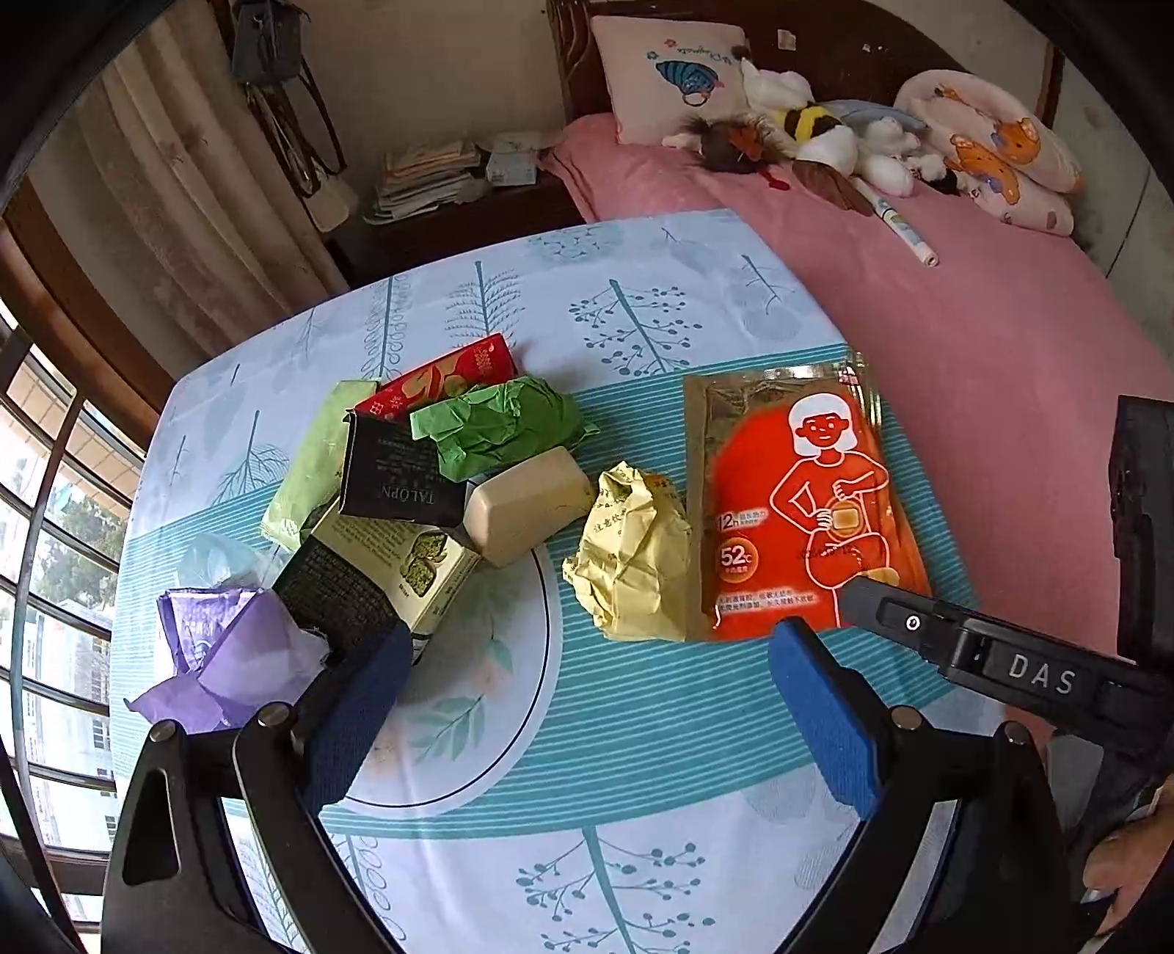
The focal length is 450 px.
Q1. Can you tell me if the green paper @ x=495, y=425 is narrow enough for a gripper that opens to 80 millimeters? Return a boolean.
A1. True

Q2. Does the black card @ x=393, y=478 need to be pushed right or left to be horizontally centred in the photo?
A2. Right.

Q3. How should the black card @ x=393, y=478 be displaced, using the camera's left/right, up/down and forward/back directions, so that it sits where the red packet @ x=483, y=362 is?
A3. 30 millimeters to the right; 62 millimeters up; 41 millimeters forward.

